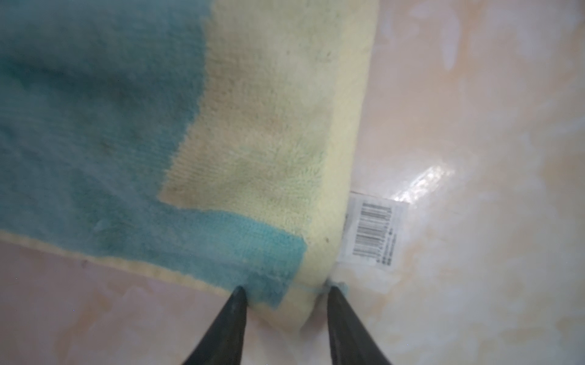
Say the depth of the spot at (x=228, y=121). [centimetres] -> Looks like 7.0 centimetres.
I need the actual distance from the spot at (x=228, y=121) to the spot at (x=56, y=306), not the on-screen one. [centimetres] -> Roughly 13.7 centimetres in a straight line.
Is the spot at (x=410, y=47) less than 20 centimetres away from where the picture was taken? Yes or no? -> Yes.
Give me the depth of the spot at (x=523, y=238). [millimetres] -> Estimated at 85 millimetres.
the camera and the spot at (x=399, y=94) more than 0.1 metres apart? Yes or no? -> No.
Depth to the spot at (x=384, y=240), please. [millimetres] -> 90 millimetres from the camera.
